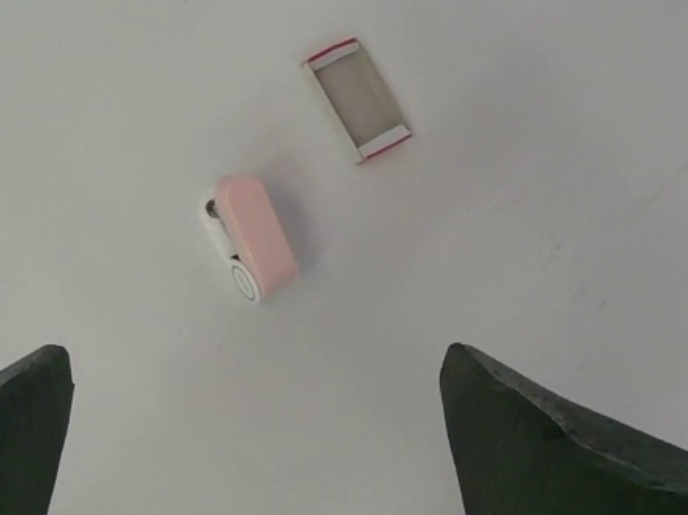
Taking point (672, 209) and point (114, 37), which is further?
point (672, 209)

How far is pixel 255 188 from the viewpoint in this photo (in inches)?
13.19

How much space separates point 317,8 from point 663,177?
26.8cm

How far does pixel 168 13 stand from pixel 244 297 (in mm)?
164

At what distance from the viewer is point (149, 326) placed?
0.34 meters

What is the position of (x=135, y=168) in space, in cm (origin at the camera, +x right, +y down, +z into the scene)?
(-11.0, -4.7, 35.0)

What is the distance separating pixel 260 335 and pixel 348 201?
3.72 inches

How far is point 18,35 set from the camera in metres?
0.34

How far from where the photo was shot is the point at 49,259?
12.79 inches

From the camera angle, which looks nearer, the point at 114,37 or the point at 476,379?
the point at 476,379

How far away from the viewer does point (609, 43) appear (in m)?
0.50

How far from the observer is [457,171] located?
0.43m

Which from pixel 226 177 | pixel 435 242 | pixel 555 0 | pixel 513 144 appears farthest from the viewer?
pixel 555 0

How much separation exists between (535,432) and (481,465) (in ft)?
0.09

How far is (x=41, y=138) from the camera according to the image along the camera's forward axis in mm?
333

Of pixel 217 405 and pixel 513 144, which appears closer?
pixel 217 405

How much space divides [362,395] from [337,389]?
0.02m

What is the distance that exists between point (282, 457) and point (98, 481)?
95 mm

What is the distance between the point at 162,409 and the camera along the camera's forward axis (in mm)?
335

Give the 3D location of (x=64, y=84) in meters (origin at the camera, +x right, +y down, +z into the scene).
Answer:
(-0.146, -0.090, 0.342)

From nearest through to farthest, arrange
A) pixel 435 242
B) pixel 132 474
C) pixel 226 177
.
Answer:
pixel 132 474, pixel 226 177, pixel 435 242

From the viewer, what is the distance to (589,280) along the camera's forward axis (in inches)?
17.98

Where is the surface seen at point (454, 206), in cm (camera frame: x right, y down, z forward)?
(6.6, -3.1, 42.5)
